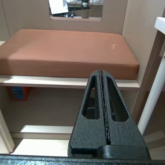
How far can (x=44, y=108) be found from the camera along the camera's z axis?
102.3 cm

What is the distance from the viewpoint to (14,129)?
884 millimetres

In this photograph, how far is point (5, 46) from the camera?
75.2 centimetres

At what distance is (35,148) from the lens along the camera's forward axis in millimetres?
861

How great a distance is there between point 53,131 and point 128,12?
84.0 centimetres

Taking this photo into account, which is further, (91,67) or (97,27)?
(97,27)

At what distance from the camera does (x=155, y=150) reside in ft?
2.854

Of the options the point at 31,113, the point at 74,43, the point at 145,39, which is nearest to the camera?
the point at 145,39

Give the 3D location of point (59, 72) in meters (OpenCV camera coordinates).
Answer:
(-0.106, -0.048, 0.689)

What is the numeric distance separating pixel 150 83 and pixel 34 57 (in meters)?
0.527

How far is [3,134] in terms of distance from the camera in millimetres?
733

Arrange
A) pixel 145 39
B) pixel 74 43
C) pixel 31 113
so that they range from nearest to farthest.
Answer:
pixel 145 39, pixel 74 43, pixel 31 113

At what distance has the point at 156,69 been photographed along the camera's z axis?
1.995 ft

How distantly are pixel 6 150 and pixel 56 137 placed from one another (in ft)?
0.890

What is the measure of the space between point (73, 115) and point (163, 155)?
1.942 feet

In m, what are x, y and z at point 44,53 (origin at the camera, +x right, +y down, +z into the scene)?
(-0.180, -0.136, 0.700)

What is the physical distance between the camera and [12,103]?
105.3 centimetres

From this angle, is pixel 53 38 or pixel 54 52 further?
pixel 53 38

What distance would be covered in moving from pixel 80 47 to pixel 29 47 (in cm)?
26.3

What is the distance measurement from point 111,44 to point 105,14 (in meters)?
0.263

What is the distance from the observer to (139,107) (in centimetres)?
72.8

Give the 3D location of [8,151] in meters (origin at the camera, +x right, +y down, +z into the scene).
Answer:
(-0.405, 0.376, 0.804)

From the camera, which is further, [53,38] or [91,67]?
[53,38]
